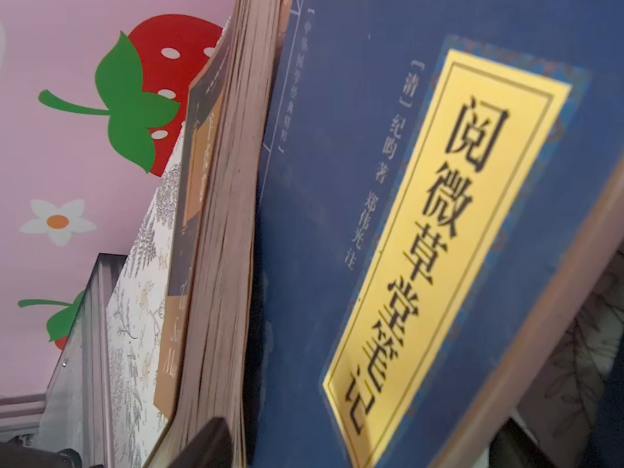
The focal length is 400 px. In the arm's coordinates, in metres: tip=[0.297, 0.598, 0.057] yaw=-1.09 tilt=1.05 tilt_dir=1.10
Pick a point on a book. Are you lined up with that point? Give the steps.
Book: at (486, 106)
Spot straight below the gripper: (364, 440)
Error right in the image ~ 0.044 m
Error up in the image ~ 0.064 m
Image right, in the arm's axes = (cos(yaw), sin(yaw)) = (cos(-1.09), sin(-1.09)) = (0.462, -0.887)
Image up, in the arm's axes = (-sin(yaw), cos(yaw)) = (0.887, 0.462)
Move = error right * image right + error up * image up = 0.044 * (0.462, -0.887) + 0.064 * (0.887, 0.462) = (0.077, -0.009) m
Goal = tip + move = (0.297, 0.598) + (0.077, -0.009) = (0.374, 0.589) m
Distance to move = sqrt(0.077**2 + (-0.009)**2) = 0.078 m
Lined up (within 0.02 m)? 0.078 >= 0.02, so no
